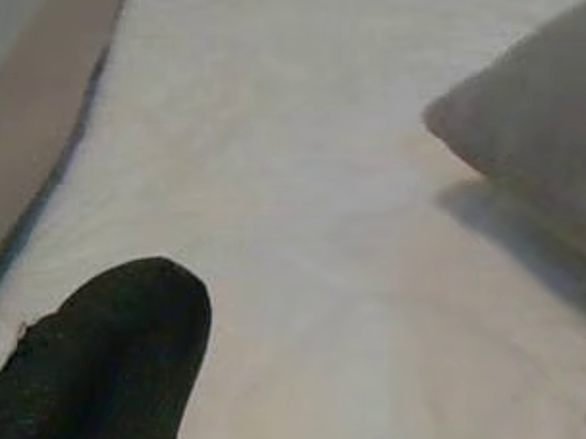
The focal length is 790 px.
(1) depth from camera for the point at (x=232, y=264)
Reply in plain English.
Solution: The camera sees the point at (x=232, y=264) at a depth of 46.0 cm.
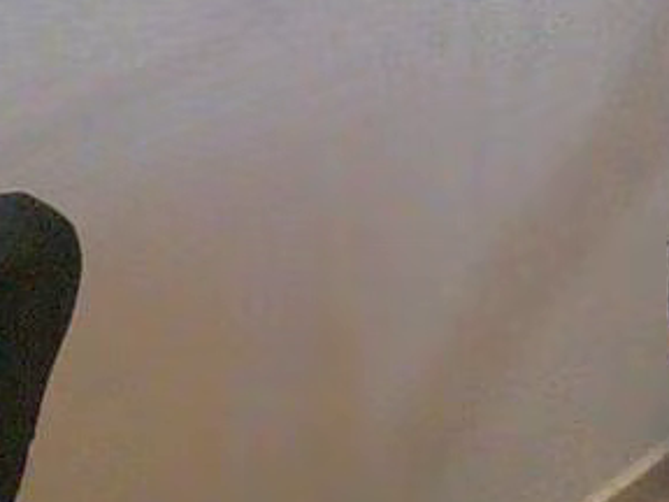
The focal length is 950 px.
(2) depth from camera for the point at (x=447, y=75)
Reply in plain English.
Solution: The camera sees the point at (x=447, y=75) at a depth of 35.4 cm.
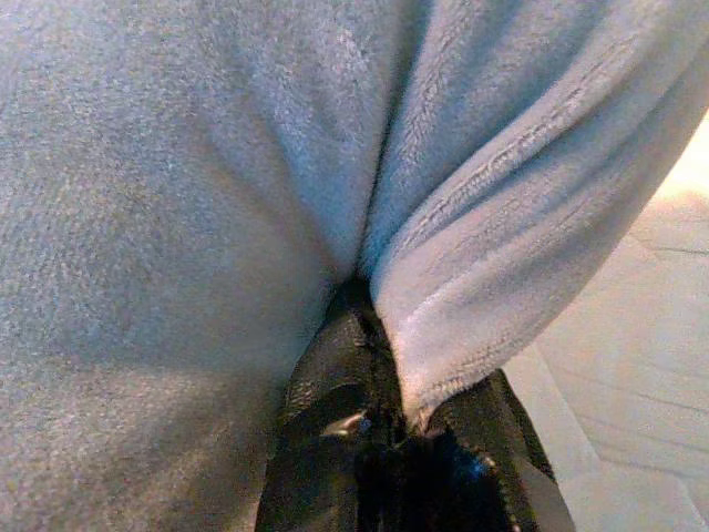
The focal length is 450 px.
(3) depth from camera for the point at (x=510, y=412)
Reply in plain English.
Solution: The camera sees the point at (x=510, y=412) at a depth of 6.5 cm.
